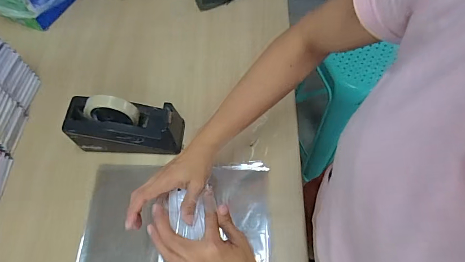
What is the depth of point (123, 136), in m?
0.572
